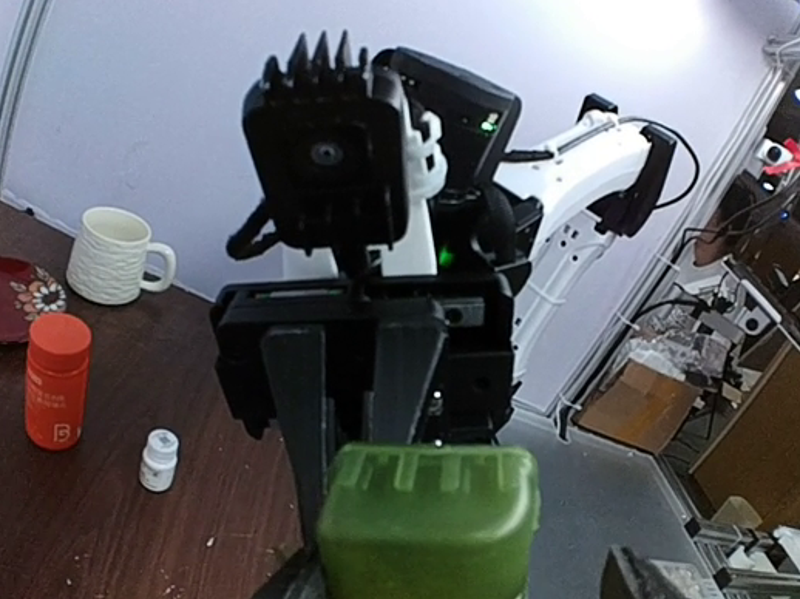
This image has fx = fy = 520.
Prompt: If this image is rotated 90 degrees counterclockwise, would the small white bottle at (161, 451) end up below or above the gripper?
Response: below

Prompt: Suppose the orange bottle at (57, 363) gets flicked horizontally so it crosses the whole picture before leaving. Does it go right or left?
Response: right

